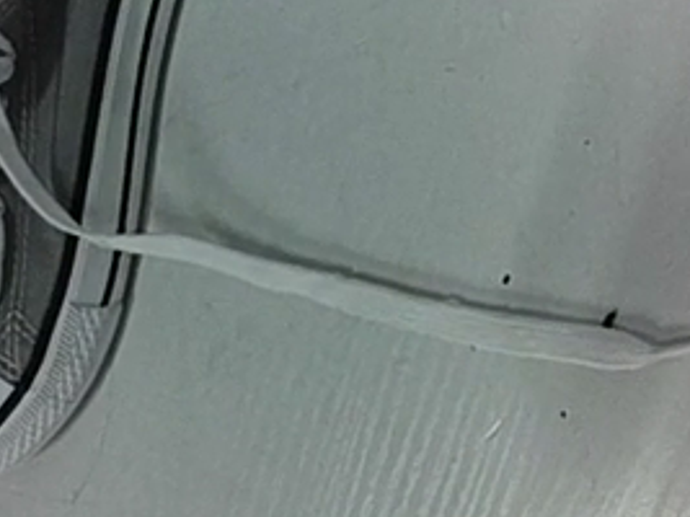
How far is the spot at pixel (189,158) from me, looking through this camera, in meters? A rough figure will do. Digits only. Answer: 0.27
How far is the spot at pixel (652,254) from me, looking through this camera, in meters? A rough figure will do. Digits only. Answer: 0.20
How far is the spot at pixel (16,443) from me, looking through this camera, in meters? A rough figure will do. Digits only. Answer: 0.28
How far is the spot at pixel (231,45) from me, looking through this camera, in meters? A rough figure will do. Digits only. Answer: 0.27
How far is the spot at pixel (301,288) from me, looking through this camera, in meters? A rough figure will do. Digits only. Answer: 0.25
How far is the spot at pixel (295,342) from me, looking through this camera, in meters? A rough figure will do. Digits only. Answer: 0.25
